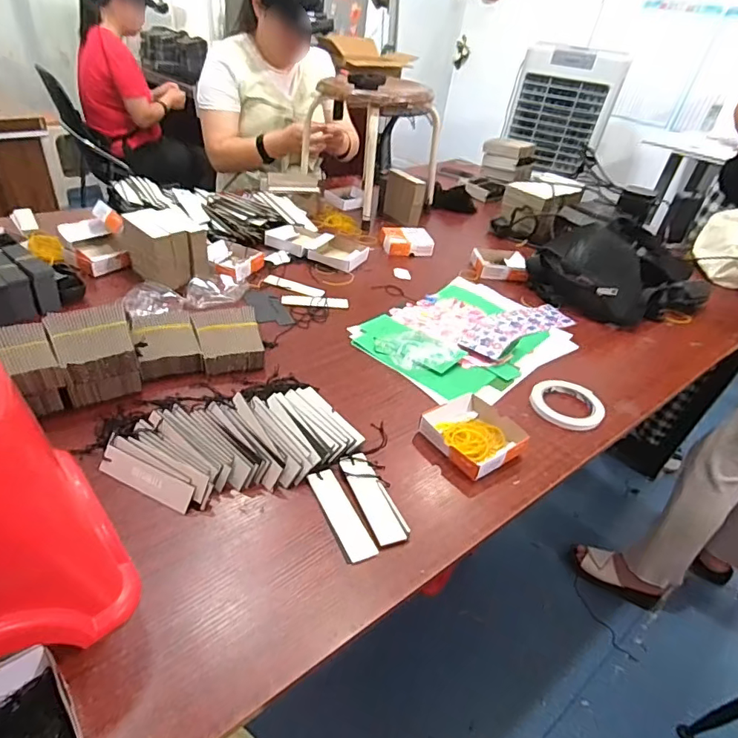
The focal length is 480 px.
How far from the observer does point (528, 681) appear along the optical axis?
1112 mm

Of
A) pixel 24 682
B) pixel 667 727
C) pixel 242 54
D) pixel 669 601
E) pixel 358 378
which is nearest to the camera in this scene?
pixel 24 682

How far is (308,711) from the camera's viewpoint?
943mm

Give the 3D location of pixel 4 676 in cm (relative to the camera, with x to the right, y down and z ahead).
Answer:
(-28.4, 23.9, 33.8)

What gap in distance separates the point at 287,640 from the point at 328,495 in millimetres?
170

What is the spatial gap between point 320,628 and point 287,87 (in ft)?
5.241

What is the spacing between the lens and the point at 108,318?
667 mm

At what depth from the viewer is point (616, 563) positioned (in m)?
1.329

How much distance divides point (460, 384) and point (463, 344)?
0.100m

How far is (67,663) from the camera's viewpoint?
374mm

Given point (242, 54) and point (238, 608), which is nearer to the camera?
point (238, 608)

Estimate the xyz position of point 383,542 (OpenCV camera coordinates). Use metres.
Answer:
(0.015, 0.190, 0.513)

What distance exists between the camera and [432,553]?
51.5 cm

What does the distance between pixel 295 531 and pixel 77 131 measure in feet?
7.771

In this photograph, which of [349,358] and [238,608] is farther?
[349,358]

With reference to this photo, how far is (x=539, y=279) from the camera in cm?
110.2

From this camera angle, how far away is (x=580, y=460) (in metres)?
0.669

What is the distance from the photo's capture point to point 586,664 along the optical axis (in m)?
1.166

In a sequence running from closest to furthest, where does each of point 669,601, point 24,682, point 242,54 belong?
1. point 24,682
2. point 669,601
3. point 242,54

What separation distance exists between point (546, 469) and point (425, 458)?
0.161 meters

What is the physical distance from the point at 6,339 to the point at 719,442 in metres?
1.407

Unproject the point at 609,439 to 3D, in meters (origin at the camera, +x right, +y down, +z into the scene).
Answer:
(0.345, 0.104, 0.712)

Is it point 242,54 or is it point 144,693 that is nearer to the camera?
point 144,693
